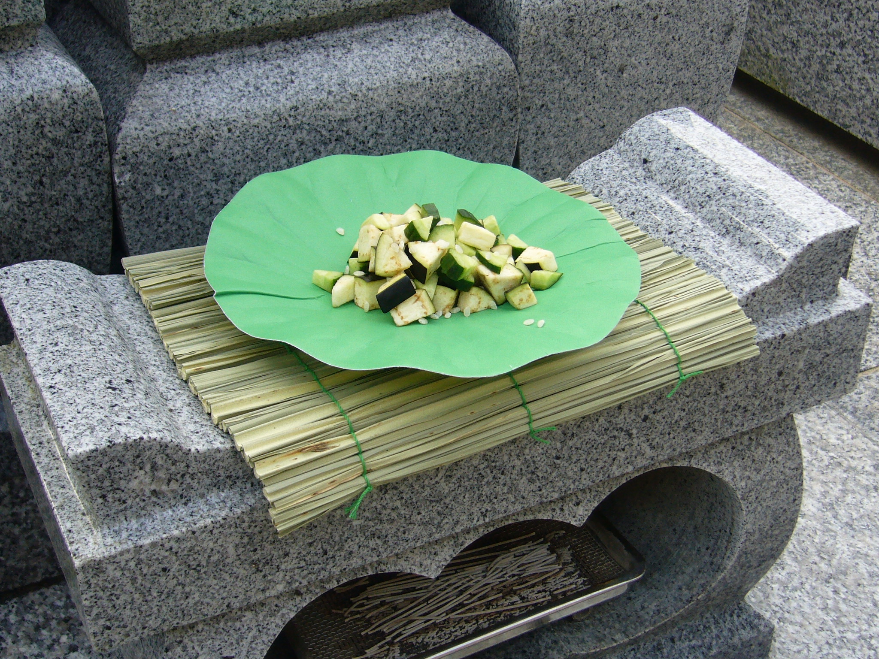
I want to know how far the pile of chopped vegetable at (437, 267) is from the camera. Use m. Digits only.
0.727
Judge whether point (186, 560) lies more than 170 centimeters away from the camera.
no
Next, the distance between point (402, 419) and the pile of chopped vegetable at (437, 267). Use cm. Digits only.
8.7
